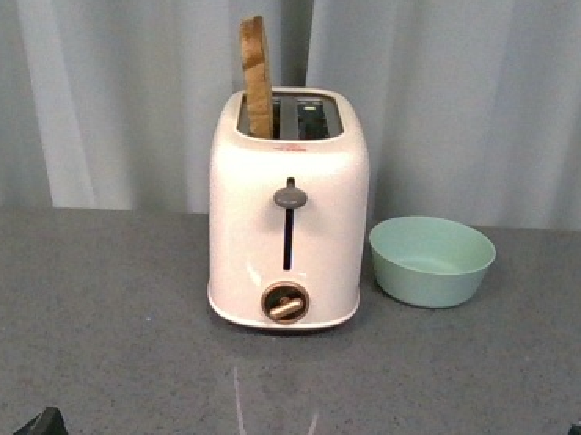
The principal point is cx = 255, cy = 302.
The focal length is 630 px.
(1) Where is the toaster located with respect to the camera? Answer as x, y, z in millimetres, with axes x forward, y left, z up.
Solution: [448, -24, 79]
